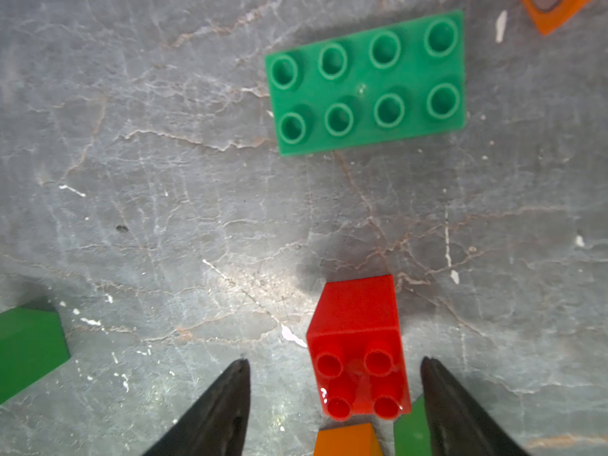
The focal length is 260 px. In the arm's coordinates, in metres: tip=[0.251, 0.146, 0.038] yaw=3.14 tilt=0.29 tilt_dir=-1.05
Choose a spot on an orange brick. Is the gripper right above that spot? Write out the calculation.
Orange brick: at (346, 439)
Going straight down, the gripper lands at: (338, 373)
Error right in the image ≈ 0.001 m
Error up in the image ≈ -0.061 m
Image right, in the arm's axes = (cos(yaw), sin(yaw)) = (cos(3.14), sin(3.14)) = (-1.000, 0.002)
Image up, in the arm's axes = (-sin(yaw), cos(yaw)) = (-0.002, -1.000)
Move = error right * image right + error up * image up = 0.001 * (-1.000, 0.002) + (-0.061) * (-0.002, -1.000) = (-0.001, 0.061) m
Target = tip + move = (0.251, 0.146) + (-0.001, 0.061) = (0.250, 0.207) m
Length of the move = sqrt((-0.001)^2 + 0.061^2) = 0.061 m
Lined up (within 0.02 m)? 0.061 >= 0.02, so no
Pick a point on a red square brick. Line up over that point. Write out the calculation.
Red square brick: at (356, 316)
Going straight down, the gripper lands at: (338, 373)
Error right in the image ≈ 0.006 m
Error up in the image ≈ 0.020 m
Image right, in the arm's axes = (cos(yaw), sin(yaw)) = (cos(3.14), sin(3.14)) = (-1.000, 0.002)
Image up, in the arm's axes = (-sin(yaw), cos(yaw)) = (-0.002, -1.000)
Move = error right * image right + error up * image up = 0.006 * (-1.000, 0.002) + 0.020 * (-0.002, -1.000) = (-0.006, -0.020) m
Target = tip + move = (0.251, 0.146) + (-0.006, -0.020) = (0.245, 0.126) m
Length of the move = sqrt((-0.006)^2 + (-0.020)^2) = 0.021 m
Lined up already (within 0.02 m)? 0.021 >= 0.02, so no
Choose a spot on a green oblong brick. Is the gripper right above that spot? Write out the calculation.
Green oblong brick: at (367, 82)
Going straight down, the gripper lands at: (338, 373)
Error right in the image ≈ 0.008 m
Error up in the image ≈ 0.095 m
Image right, in the arm's axes = (cos(yaw), sin(yaw)) = (cos(3.14), sin(3.14)) = (-1.000, 0.002)
Image up, in the arm's axes = (-sin(yaw), cos(yaw)) = (-0.002, -1.000)
Move = error right * image right + error up * image up = 0.008 * (-1.000, 0.002) + 0.095 * (-0.002, -1.000) = (-0.008, -0.095) m
Target = tip + move = (0.251, 0.146) + (-0.008, -0.095) = (0.243, 0.051) m
Length of the move = sqrt((-0.008)^2 + (-0.095)^2) = 0.095 m
Lined up (within 0.02 m)? 0.095 >= 0.02, so no
